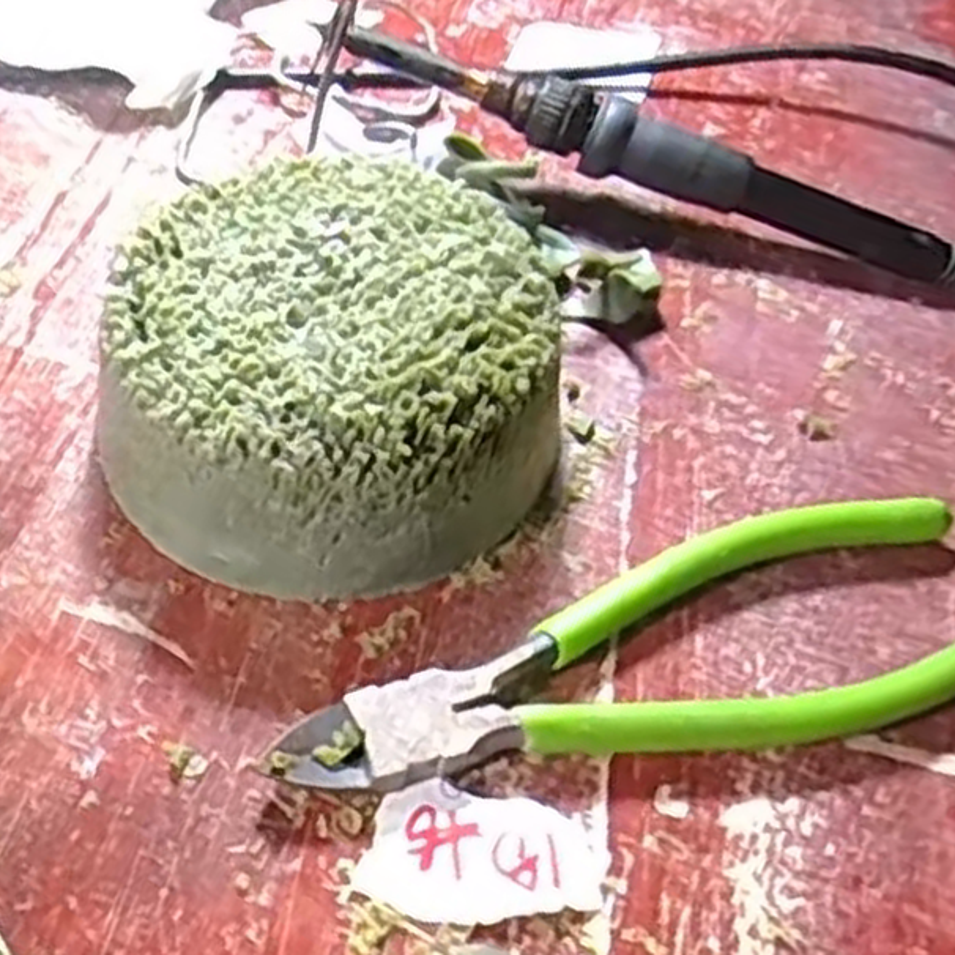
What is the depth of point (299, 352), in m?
0.25
